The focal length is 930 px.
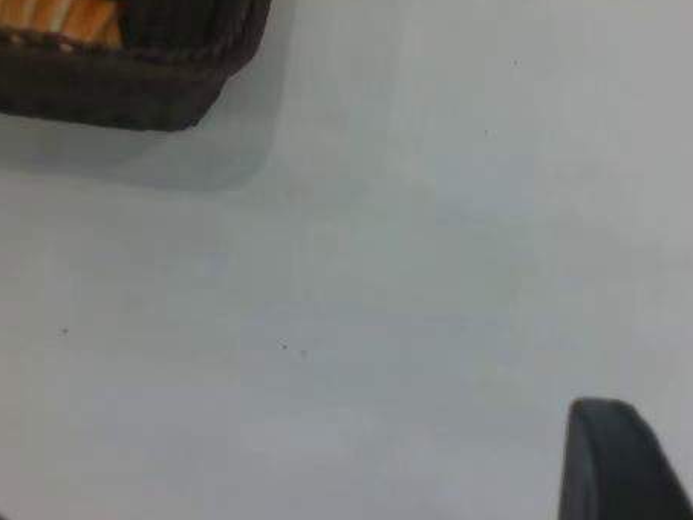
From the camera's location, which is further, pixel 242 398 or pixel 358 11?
pixel 358 11

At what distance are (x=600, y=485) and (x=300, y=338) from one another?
364mm

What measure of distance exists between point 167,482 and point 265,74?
24.4 centimetres

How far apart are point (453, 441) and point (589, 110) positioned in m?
0.223

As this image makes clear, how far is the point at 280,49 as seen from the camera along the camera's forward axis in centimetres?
55.3

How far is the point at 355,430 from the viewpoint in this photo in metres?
0.444

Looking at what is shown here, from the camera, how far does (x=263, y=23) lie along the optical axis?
1.458 ft

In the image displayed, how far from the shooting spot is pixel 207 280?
47.5cm

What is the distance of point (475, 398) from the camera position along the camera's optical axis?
45.6cm

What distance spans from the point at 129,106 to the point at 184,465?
0.595 ft

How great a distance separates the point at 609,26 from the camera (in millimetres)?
584

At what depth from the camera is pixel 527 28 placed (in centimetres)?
57.7

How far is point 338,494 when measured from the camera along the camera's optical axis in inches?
16.86

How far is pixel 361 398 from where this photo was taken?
45.2 centimetres

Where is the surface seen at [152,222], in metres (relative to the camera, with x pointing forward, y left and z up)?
(0.489, 0.102, 0.020)

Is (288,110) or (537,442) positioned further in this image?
(288,110)

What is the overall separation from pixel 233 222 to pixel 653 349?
22.6cm

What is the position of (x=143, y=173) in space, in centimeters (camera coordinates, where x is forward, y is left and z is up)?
(50.3, 11.0, 4.7)

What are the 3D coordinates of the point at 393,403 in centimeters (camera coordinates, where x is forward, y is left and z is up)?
(45.2, -2.3, -6.9)

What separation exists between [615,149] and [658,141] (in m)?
0.027

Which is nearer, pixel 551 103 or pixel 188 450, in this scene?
pixel 188 450
